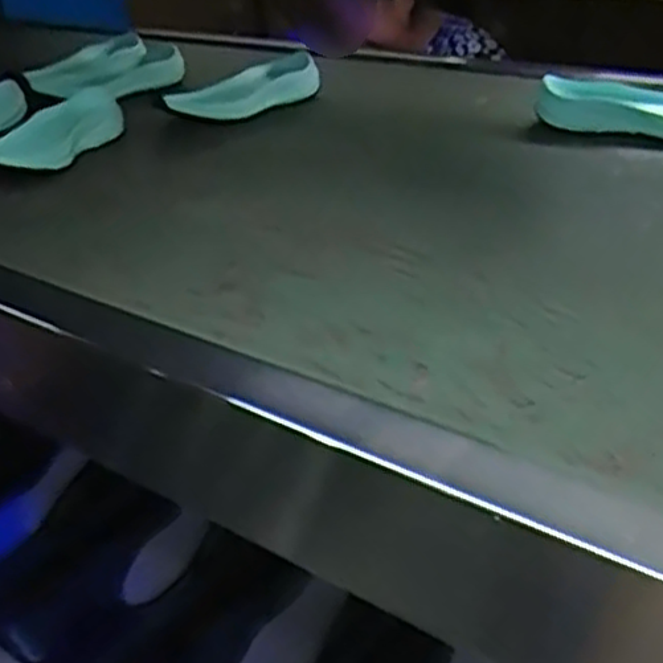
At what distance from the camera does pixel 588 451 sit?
40.0cm

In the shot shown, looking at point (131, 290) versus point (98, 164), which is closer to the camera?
point (131, 290)

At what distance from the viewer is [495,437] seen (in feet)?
1.369

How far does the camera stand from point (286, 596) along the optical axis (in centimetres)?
89.5

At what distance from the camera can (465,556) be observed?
31.06 inches

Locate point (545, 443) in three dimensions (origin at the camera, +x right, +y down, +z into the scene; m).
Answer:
(0.101, 0.053, 0.408)

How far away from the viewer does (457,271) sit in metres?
0.593

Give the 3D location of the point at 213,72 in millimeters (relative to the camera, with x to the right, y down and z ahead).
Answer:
(-152, -335, 1118)

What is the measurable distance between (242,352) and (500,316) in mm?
157

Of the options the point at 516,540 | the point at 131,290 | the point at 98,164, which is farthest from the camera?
the point at 98,164

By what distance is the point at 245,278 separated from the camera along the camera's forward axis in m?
0.594

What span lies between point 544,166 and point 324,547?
403mm

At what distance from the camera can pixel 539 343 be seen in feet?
1.611

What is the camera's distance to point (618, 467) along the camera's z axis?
15.33 inches

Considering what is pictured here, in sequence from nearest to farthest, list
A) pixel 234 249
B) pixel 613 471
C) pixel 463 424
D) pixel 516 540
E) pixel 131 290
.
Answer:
pixel 613 471 → pixel 463 424 → pixel 131 290 → pixel 234 249 → pixel 516 540

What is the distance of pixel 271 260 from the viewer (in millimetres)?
616

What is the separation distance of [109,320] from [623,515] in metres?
0.333

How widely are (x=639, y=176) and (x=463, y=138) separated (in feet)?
0.696

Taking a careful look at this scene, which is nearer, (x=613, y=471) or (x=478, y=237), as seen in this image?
(x=613, y=471)

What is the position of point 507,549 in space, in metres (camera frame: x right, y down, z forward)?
(0.158, 0.196, 0.783)

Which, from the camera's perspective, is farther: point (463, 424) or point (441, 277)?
point (441, 277)

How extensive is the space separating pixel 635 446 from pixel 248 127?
2.146ft

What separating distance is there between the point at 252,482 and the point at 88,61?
2.240 ft
